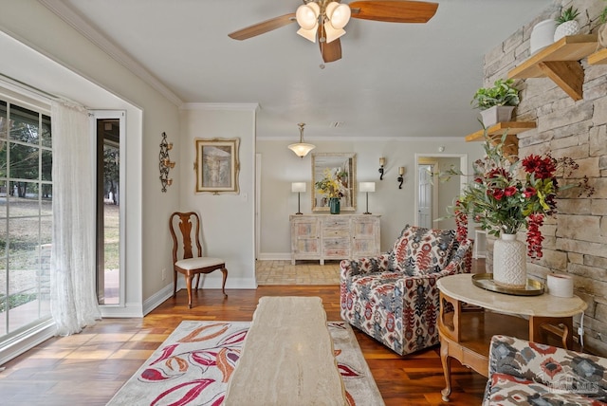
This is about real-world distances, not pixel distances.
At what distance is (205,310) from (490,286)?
2.71 m

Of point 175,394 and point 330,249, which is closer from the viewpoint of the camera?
point 175,394

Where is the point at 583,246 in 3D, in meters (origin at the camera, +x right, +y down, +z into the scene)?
(1.56, 0.24, 1.63)

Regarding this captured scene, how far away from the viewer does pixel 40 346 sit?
7.82ft

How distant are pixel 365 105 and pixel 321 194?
90.7 inches

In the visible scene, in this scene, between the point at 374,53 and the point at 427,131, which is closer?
the point at 374,53

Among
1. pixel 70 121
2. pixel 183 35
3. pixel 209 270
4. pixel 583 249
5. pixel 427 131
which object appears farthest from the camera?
pixel 427 131

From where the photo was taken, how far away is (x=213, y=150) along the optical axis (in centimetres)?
390

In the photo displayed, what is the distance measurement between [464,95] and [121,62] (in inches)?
143

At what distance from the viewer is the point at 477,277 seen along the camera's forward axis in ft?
6.12

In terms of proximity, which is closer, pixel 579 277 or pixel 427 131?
pixel 579 277

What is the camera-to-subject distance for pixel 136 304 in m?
3.02

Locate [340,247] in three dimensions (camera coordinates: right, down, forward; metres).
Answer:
(0.68, 0.82, 5.42)

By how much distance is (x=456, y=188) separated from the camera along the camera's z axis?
22.6ft

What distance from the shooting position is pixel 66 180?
8.53ft

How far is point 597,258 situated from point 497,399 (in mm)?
1029

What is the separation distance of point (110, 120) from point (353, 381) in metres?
3.25

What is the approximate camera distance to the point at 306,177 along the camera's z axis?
588 centimetres

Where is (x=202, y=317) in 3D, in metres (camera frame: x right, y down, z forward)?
(-1.04, 1.18, 3.00)

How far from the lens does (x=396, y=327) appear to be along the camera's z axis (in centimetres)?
225

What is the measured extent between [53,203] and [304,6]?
2617 mm

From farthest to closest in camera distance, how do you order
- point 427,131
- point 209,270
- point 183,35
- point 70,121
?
point 427,131 > point 209,270 > point 70,121 > point 183,35

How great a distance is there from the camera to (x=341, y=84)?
315 centimetres
